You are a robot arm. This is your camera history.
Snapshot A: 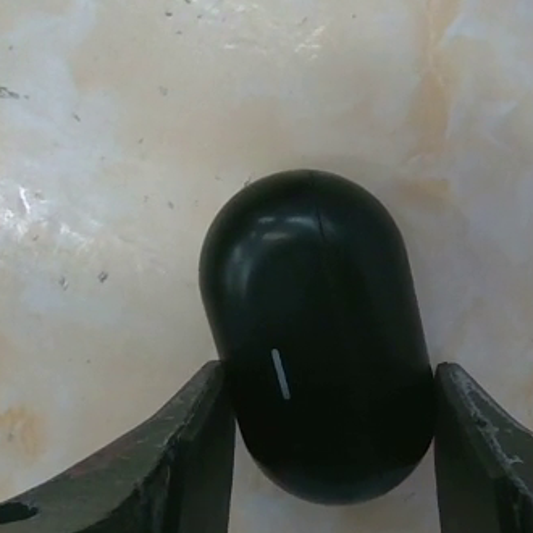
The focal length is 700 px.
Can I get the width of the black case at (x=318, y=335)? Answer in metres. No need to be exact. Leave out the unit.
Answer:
0.04
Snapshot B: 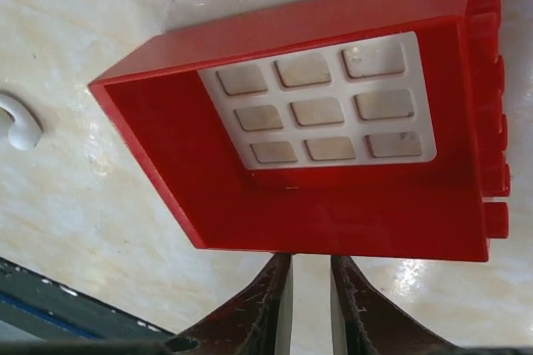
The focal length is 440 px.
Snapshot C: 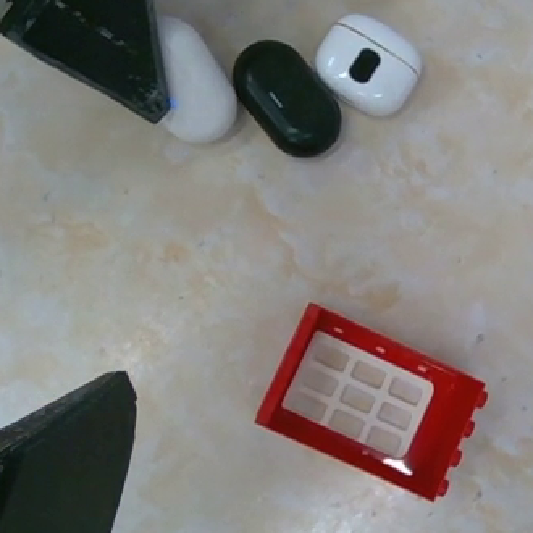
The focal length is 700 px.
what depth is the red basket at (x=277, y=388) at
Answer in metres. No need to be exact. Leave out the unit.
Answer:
0.34
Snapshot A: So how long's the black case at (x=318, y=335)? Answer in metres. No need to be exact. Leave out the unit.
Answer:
0.06
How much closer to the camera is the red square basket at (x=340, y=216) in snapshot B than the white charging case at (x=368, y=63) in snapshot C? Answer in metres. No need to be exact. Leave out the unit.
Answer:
0.23
